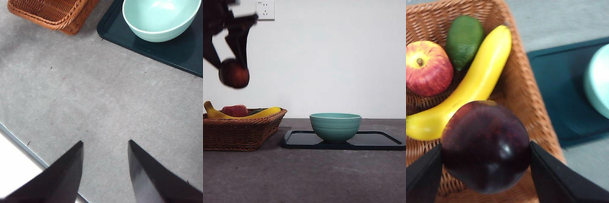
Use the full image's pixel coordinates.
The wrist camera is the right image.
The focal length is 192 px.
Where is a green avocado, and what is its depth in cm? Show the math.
Location: (464, 40)
Edges: (451, 62), (474, 17)
Size in pixels = sqrt((474 - 451)^2 + (62 - 17)^2) = 51 px
Actual size: about 7.4 cm
Depth = focal length * actual size / size in pixels = 192 * 7.4 / 51 = 27.9 cm
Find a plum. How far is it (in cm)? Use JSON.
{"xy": [486, 146], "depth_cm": 9.9}
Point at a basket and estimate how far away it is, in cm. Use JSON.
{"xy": [517, 91], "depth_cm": 26.7}
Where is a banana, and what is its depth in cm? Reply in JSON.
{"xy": [460, 93], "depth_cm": 25.3}
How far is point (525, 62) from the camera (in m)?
0.26
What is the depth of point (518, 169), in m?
0.10
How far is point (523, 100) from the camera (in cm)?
25.8
